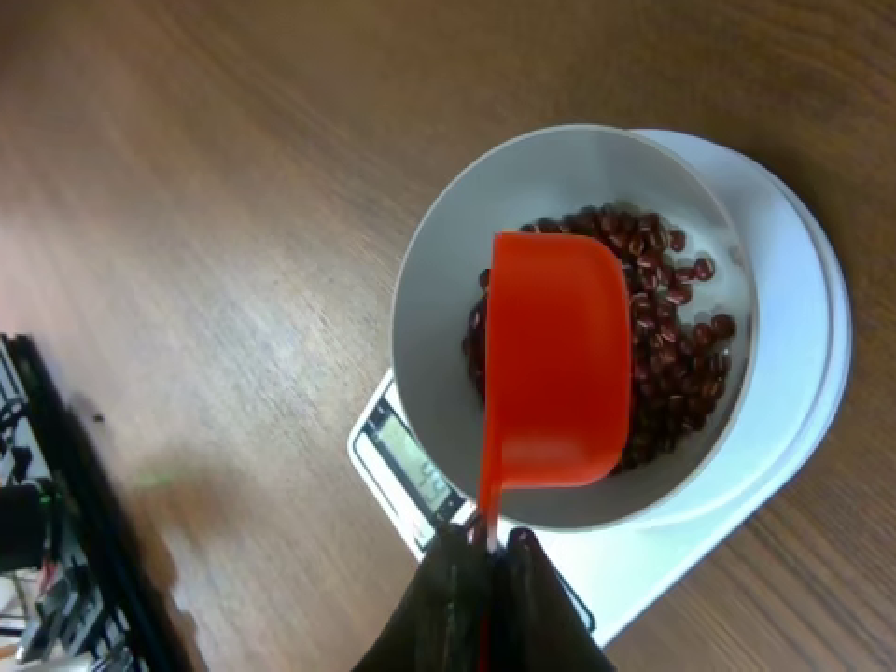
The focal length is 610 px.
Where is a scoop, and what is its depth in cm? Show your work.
Position in the image: (559, 323)
Opposite edges: (552, 486), (563, 235)
Size in the image = √((563 − 552)² + (486 − 235)²) = 251 px
True size ≈ 4.7 cm
Distance from the camera = focal length × true size ÷ size in the image = 610 × 4.7 ÷ 251 = 11.4 cm
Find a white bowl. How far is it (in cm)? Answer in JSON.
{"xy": [562, 168], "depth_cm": 19.9}
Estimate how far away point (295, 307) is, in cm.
36.9
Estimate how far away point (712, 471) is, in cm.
19.7
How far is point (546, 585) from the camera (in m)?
0.07
